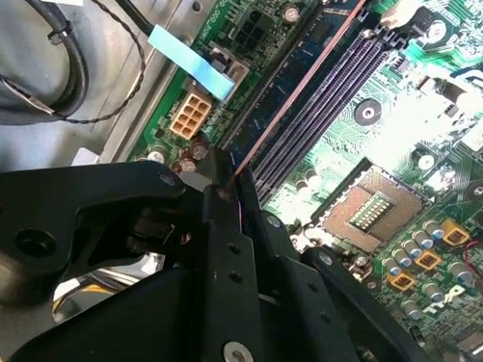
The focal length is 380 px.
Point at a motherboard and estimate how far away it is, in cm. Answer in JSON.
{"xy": [369, 114], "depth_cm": 16.7}
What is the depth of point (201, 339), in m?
0.063
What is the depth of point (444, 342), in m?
0.241
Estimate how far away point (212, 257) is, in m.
0.085
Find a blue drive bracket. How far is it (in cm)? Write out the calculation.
Position in the image: (176, 51)
Opposite edges: (152, 33), (228, 93)
Size in pixels = √((228 - 152)² + (93 - 33)²) = 97 px
Real size ≈ 3.5 cm
Depth = focal length × real size / size in pixels = 380 × 3.5 / 97 = 13.7 cm
